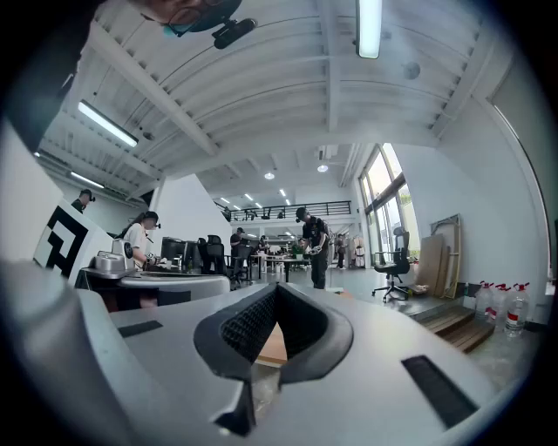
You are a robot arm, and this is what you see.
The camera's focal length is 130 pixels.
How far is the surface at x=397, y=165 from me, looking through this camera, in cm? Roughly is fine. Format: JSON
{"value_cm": 275}

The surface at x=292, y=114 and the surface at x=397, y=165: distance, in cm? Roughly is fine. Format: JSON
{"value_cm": 333}

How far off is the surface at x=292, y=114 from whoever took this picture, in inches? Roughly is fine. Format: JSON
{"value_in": 57}

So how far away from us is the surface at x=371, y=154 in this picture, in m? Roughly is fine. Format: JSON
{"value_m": 3.96}

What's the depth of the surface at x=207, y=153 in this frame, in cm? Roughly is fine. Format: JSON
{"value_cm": 198}

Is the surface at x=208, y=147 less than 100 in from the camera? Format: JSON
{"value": true}

